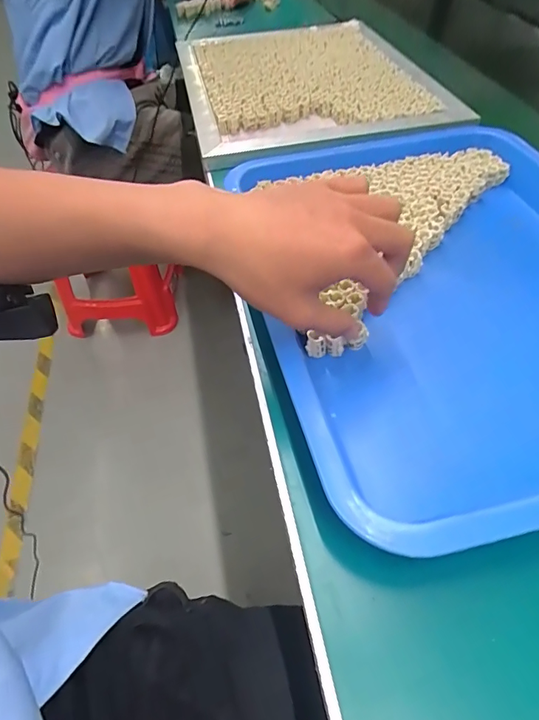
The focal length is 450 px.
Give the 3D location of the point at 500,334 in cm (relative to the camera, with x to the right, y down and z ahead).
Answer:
(20.5, -2.3, 39.7)

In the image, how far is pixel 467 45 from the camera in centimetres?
135.3

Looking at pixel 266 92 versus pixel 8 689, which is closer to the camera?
pixel 8 689

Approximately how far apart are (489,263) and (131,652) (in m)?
0.454

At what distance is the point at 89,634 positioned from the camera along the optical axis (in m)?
0.351

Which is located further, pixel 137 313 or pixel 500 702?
pixel 137 313

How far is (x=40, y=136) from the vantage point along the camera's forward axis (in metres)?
1.018

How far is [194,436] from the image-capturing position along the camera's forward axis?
1297mm

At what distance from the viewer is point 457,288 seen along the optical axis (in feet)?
1.342

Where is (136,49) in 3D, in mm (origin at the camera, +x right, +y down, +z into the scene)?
(-295, -690, 995)

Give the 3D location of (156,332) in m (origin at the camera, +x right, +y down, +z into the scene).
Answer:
(-0.361, -0.088, 1.423)

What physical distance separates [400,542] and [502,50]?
170.7 centimetres

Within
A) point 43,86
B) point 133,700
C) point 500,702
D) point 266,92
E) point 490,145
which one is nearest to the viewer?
point 500,702

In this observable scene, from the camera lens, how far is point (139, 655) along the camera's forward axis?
34.0 centimetres

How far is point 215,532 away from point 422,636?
0.846 meters

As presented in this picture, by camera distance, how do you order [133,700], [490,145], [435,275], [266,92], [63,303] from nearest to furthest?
[133,700], [435,275], [490,145], [266,92], [63,303]

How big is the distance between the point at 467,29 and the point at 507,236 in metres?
1.247

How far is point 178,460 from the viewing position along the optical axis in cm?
125.9

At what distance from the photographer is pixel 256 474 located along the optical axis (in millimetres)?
1086

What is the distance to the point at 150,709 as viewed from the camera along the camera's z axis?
1.034 feet

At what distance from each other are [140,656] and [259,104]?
67.0cm

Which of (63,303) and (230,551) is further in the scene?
(63,303)

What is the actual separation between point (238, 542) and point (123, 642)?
716 mm
